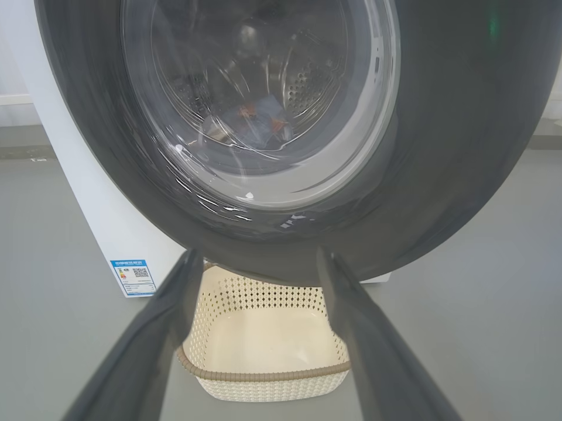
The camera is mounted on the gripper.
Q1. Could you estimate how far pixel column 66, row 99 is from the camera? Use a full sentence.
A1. The estimated depth of pixel column 66, row 99 from the camera is 321 mm.

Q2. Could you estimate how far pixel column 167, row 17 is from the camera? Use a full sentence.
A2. The estimated depth of pixel column 167, row 17 from the camera is 320 mm.

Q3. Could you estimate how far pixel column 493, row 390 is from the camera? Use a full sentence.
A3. The estimated depth of pixel column 493, row 390 from the camera is 480 mm.

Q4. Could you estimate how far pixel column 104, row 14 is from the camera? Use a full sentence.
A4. The estimated depth of pixel column 104, row 14 from the camera is 284 mm.

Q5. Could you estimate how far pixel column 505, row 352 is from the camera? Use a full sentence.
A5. The estimated depth of pixel column 505, row 352 from the camera is 534 mm.

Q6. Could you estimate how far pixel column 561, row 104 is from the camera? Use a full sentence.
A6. The estimated depth of pixel column 561, row 104 from the camera is 1311 mm.

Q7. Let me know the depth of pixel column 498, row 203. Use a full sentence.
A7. The camera's distance to pixel column 498, row 203 comes out to 934 mm.

